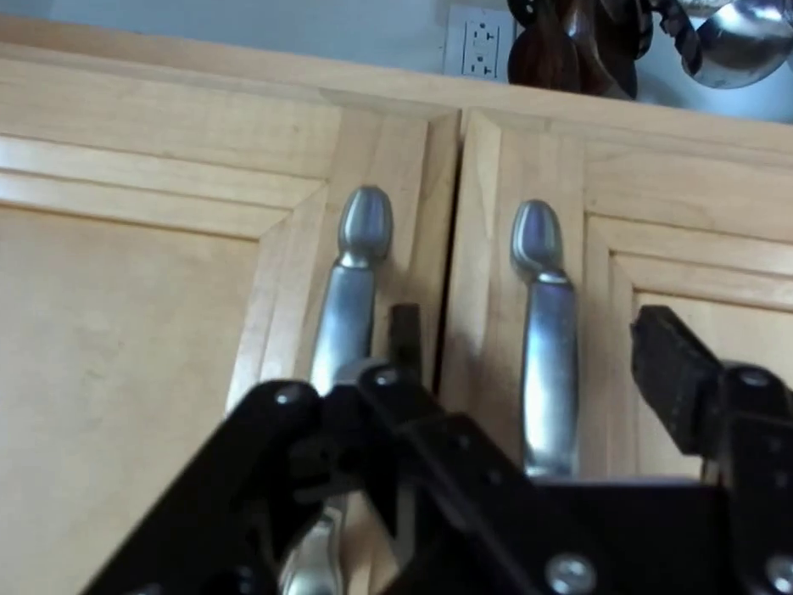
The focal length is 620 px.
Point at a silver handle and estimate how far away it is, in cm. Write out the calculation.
Pixel: (548, 371)
Edges: (523, 340), (577, 337)
Apparent size = sqrt((577 - 523)**2 + (340 - 337)**2) = 54 px
Real size ~ 1.3 cm
Depth = focal length * real size / apparent size = 620 * 1.3 / 54 = 14.9 cm
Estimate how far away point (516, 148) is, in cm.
20.0
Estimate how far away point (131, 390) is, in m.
0.176
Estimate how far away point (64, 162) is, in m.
0.188
